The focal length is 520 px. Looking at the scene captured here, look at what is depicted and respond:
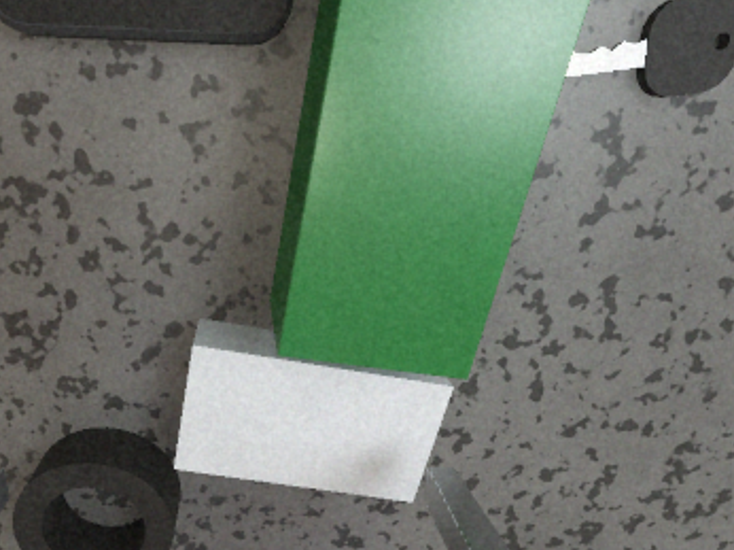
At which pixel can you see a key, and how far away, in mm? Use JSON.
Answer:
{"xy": [675, 45], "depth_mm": 154}

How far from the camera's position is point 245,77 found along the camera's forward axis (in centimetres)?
13.3

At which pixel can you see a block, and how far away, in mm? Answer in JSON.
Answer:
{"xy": [304, 417], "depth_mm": 141}

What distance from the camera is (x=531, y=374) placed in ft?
0.583

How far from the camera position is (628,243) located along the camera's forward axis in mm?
172

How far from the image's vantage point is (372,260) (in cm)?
11.3

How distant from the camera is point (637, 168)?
0.543ft

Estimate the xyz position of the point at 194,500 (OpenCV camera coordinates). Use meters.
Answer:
(-0.061, 0.078, 0.164)

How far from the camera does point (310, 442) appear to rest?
14.4 cm

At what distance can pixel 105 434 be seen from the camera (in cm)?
14.6

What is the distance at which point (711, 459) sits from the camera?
203mm

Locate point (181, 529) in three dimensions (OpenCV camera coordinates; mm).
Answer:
(-67, 91, 166)
